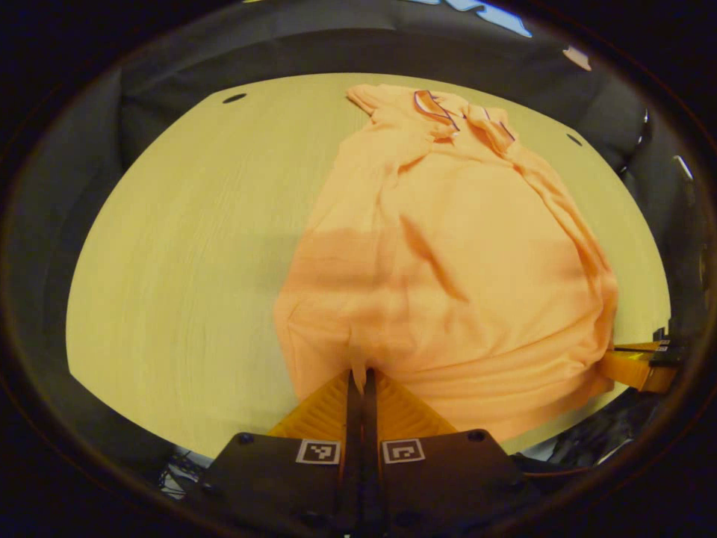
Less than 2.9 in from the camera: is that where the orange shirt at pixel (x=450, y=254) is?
no
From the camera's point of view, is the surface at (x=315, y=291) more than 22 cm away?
no
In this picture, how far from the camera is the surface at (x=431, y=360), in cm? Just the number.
15.2
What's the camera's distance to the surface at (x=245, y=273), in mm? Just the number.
175
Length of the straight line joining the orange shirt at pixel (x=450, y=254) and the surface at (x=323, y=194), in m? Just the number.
0.125
